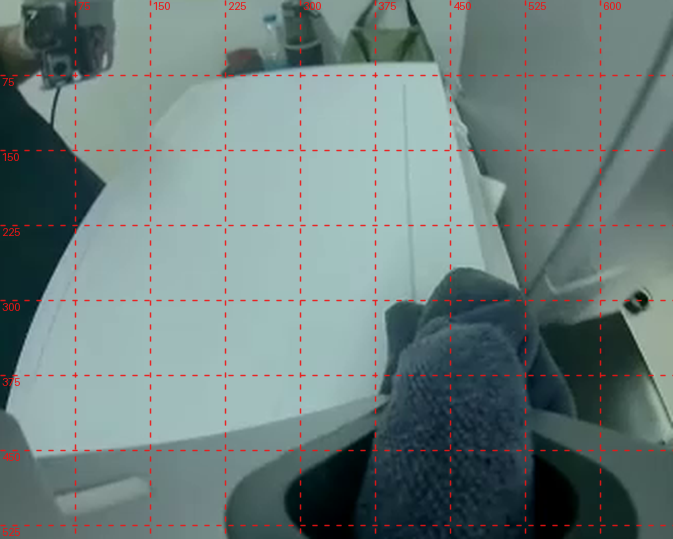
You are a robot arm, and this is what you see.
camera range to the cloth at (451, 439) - 6.1 centimeters
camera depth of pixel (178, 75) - 85.3 centimeters
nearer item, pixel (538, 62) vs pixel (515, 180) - pixel (538, 62)
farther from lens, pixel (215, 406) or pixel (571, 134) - pixel (571, 134)
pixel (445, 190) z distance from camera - 17.6 centimeters
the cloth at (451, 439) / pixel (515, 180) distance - 58.7 centimeters
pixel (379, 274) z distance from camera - 15.4 centimeters
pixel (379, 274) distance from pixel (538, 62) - 47.0 centimeters
